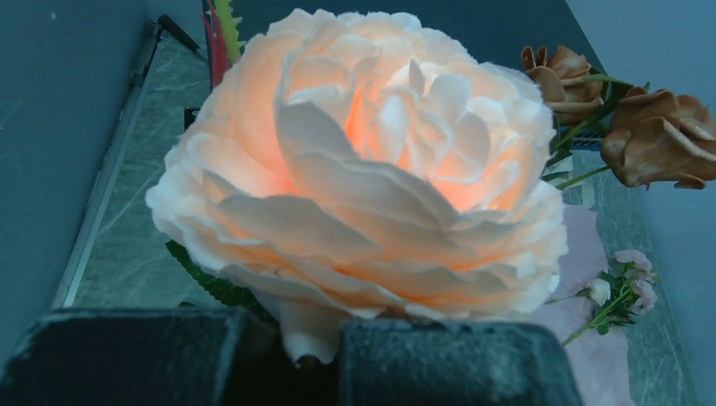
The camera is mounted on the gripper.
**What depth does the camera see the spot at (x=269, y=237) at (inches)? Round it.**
3

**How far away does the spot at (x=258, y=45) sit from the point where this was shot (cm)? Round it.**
8

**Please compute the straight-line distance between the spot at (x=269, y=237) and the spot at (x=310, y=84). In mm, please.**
32

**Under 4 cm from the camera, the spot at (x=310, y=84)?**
nope

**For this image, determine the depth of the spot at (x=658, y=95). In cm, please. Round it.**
17

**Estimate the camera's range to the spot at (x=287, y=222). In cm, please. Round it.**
7

